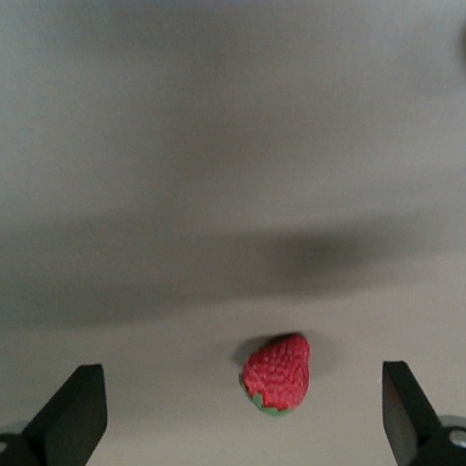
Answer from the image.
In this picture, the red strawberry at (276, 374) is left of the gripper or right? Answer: Right.
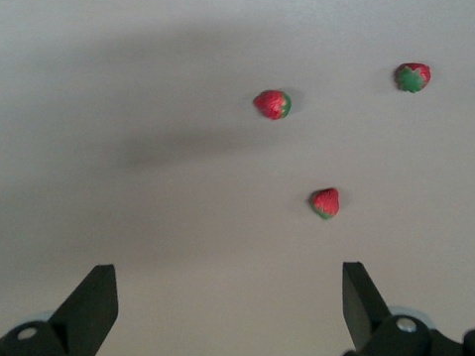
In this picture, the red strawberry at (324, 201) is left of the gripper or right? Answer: Right.
